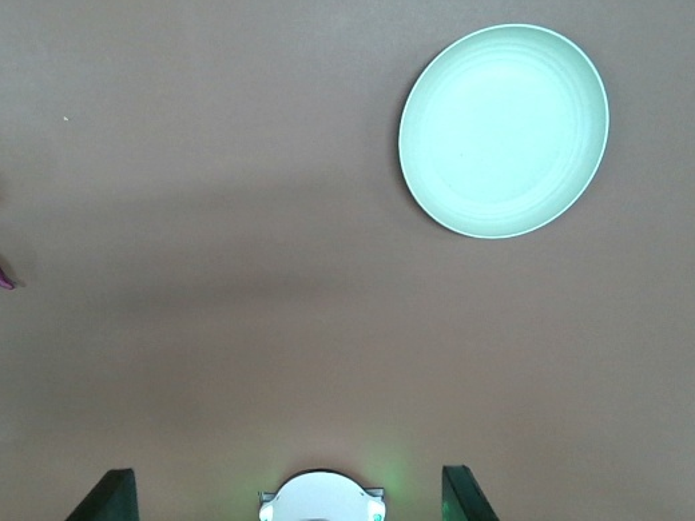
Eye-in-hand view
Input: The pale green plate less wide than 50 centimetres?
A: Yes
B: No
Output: A
